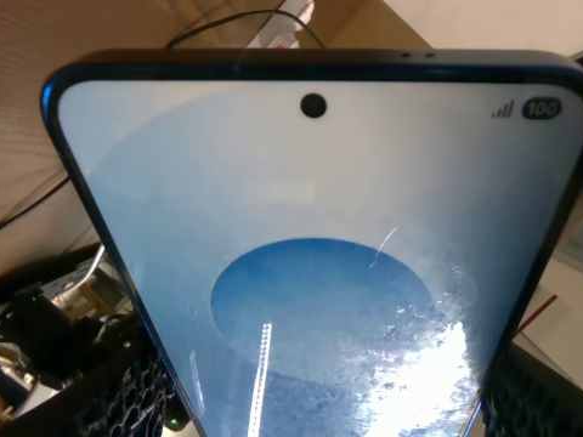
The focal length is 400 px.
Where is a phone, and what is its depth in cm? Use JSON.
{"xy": [327, 189], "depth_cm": 5.8}
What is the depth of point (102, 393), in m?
0.07
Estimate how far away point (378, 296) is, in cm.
6.9
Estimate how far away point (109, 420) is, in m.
0.07
